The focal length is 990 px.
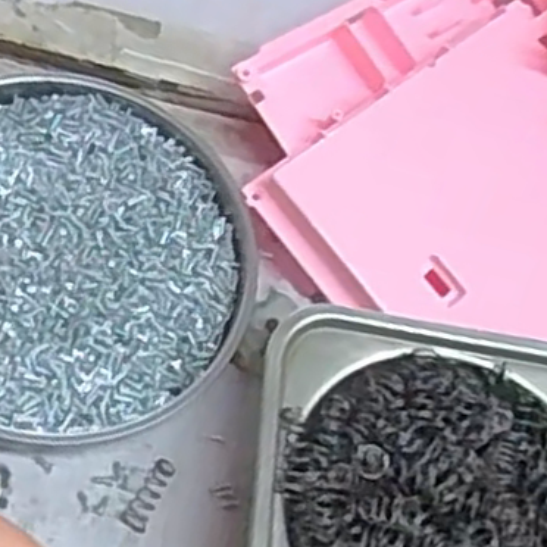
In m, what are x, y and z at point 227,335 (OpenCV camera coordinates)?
(-0.016, 0.021, 0.339)

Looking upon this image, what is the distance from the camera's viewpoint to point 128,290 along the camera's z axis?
33.5 cm

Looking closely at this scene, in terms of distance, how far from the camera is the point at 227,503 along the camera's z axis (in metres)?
0.33

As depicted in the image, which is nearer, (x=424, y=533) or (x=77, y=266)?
(x=424, y=533)

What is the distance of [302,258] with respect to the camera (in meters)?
0.36

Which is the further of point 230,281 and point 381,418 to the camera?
point 230,281

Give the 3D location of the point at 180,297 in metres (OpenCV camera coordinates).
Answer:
(-0.032, 0.008, 0.337)

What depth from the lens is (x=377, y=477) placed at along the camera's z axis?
295mm

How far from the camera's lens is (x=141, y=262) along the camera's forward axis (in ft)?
1.12

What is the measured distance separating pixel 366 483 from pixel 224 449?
0.06 metres

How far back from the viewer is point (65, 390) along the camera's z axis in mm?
311

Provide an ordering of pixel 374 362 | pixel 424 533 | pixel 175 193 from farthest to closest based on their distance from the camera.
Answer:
pixel 175 193 > pixel 374 362 > pixel 424 533

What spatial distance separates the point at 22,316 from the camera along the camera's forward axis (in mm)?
326

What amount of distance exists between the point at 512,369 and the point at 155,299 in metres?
0.12

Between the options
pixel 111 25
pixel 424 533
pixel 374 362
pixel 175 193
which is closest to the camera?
pixel 424 533

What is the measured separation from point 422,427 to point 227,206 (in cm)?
10.6

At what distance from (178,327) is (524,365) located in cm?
11.0

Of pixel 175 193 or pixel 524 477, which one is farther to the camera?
pixel 175 193

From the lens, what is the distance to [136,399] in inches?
12.50

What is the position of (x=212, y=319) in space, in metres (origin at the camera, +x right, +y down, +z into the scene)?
(-0.021, 0.015, 0.338)

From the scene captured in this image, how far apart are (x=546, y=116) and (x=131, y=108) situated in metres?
0.16

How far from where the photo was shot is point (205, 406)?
341mm

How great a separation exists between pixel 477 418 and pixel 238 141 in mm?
148
